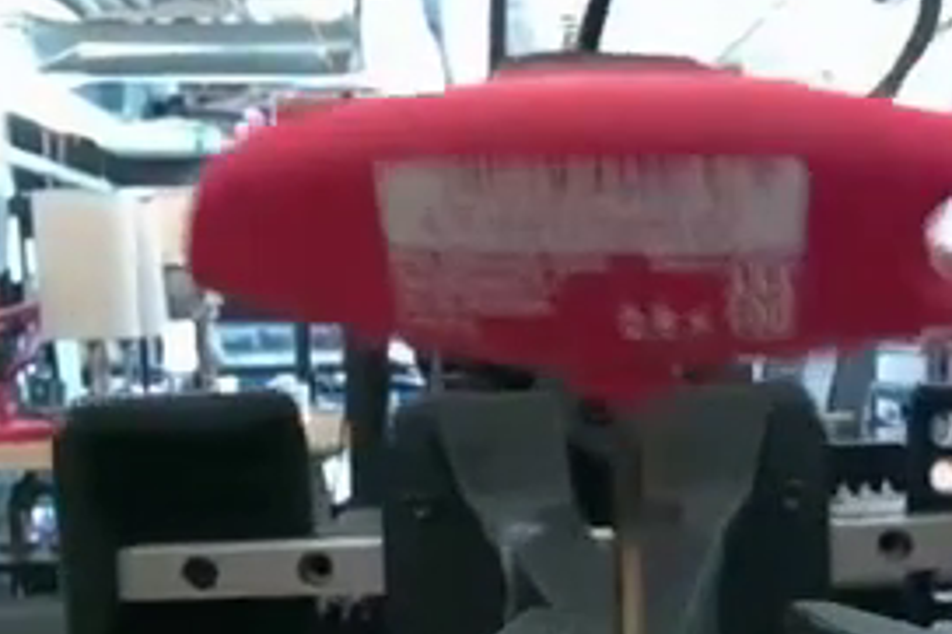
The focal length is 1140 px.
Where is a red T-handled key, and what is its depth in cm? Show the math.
Pixel: (603, 222)
Opposite edges: (618, 397), (665, 64)
Size in the image = sqrt((665 - 618)^2 + (397 - 64)^2) = 336 px
Physical size ≈ 2.9 cm
Depth = focal length * physical size / size in the image = 1140 * 2.9 / 336 = 9.8 cm
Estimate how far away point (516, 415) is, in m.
0.185
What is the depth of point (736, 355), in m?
0.099
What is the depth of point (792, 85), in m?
0.093
